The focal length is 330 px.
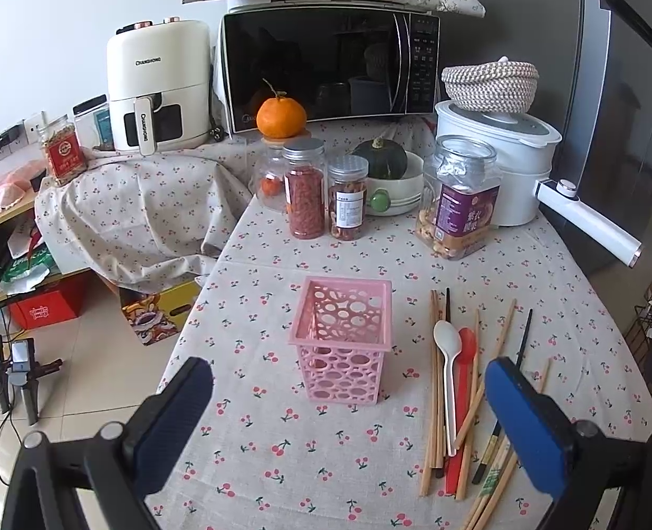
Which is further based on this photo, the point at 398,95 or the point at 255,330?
the point at 398,95

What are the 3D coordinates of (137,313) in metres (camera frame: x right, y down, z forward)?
(-0.437, 0.110, 0.653)

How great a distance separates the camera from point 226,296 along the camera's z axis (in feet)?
1.343

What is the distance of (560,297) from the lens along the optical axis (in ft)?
1.235

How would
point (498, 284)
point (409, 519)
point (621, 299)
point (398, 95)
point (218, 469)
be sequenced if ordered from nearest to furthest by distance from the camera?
1. point (409, 519)
2. point (218, 469)
3. point (498, 284)
4. point (398, 95)
5. point (621, 299)

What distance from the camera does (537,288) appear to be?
39.4 cm

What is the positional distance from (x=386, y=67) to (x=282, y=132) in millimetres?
279

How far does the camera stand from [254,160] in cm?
64.2

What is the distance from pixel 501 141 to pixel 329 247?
11.99 inches

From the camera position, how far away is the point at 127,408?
1.913 ft

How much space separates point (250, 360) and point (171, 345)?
50.2 cm

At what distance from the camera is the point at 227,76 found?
49.9cm

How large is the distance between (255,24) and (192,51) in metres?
0.154

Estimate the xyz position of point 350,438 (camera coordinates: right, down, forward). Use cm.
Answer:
(2.0, 15.6, 26.2)

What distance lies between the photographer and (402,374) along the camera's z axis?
31.4 centimetres

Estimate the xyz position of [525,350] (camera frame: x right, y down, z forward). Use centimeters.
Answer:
(23.2, 10.0, 31.9)

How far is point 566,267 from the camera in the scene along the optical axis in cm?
42.1

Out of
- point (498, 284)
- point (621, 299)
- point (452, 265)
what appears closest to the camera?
point (498, 284)

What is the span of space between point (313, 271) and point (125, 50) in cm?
56.8

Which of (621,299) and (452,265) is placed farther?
(621,299)

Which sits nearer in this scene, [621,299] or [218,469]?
[218,469]

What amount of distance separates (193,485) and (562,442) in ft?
0.940

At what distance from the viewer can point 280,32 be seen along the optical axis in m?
0.473
